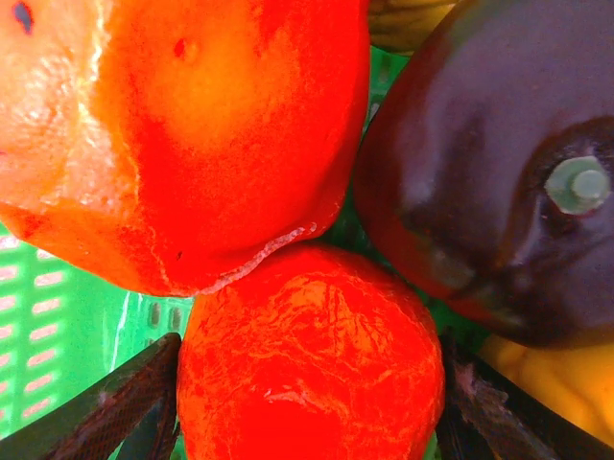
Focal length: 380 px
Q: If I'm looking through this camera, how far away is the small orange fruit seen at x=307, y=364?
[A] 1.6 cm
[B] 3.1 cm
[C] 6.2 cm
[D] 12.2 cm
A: C
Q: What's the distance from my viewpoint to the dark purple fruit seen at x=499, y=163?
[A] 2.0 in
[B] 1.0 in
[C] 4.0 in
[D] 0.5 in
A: A
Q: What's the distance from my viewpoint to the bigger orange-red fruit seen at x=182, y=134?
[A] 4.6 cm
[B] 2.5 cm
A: A
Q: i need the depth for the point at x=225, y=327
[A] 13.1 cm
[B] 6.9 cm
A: B
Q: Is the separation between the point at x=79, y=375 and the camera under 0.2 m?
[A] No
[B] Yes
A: B
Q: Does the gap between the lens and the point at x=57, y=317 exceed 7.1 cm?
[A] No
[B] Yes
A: B
